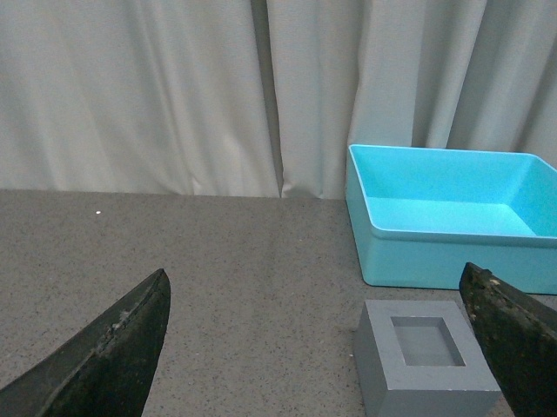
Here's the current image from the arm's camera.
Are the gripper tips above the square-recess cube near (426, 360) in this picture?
Yes.

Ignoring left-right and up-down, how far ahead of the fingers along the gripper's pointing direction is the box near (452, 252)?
That'd be 25.6cm.

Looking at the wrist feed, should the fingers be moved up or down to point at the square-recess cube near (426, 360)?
Down, in its own frame.

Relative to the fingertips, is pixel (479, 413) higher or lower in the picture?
In the picture, pixel (479, 413) appears lower than the fingertips.

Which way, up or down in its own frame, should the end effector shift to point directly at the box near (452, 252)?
Move down.

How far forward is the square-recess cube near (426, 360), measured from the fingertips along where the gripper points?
That'd be 12.0cm.

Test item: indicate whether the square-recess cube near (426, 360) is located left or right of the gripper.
Should be right.

